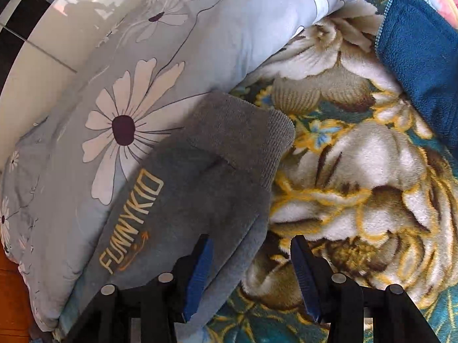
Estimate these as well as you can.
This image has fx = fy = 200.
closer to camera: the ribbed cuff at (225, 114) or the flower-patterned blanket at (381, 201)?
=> flower-patterned blanket
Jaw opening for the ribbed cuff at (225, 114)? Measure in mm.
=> 51
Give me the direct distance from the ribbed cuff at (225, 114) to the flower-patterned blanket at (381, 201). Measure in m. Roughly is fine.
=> 0.14
